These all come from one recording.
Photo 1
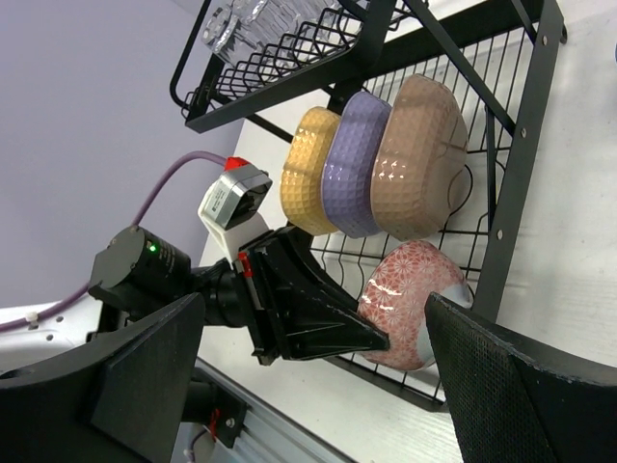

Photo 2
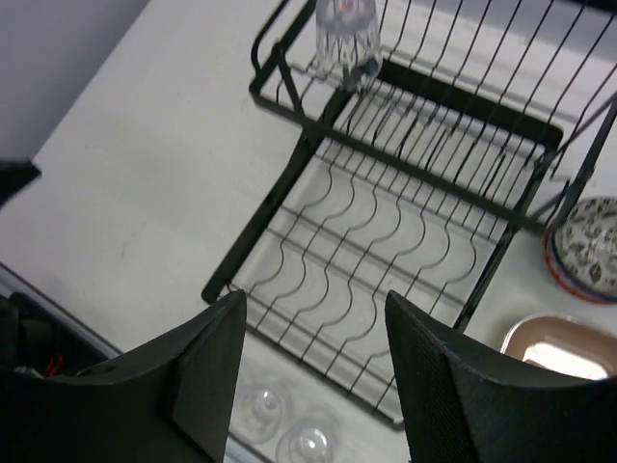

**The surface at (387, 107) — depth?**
0.564 m.

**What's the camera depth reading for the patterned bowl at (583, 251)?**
0.443 m.

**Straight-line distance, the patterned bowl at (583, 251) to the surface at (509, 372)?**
0.469 m.

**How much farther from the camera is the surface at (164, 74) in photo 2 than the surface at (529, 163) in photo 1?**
0.317 m.

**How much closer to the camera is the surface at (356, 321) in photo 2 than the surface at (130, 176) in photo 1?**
0.337 m.

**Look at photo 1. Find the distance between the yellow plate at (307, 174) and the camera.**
0.409 m.

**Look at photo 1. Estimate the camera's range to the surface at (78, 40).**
0.750 m.

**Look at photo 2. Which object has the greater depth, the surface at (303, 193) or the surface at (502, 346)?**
The surface at (303, 193).

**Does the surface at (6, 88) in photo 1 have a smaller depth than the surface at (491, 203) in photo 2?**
No.

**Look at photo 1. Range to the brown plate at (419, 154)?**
0.305 m.

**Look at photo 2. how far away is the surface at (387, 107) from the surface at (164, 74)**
0.396 m.

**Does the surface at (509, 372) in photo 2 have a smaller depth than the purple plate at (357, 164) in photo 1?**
Yes.

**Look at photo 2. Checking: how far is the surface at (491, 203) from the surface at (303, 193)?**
0.314 m.

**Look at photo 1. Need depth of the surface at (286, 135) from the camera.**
0.503 m.

